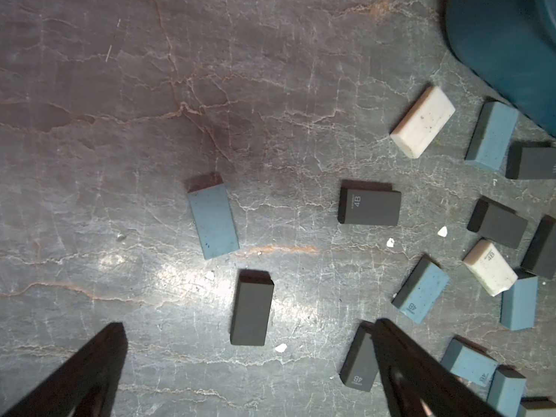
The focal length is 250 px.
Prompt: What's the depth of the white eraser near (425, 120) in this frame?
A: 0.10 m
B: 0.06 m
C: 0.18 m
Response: C

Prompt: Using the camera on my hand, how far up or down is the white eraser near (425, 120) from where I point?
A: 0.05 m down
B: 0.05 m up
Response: B

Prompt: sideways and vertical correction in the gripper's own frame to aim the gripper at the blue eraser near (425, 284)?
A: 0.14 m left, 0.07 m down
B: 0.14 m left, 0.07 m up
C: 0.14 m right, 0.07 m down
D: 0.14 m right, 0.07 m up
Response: C

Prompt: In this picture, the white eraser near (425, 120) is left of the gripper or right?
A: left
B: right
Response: B

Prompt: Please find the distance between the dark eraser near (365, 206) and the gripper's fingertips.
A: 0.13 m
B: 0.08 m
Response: A

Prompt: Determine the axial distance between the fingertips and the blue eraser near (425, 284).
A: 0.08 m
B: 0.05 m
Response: A

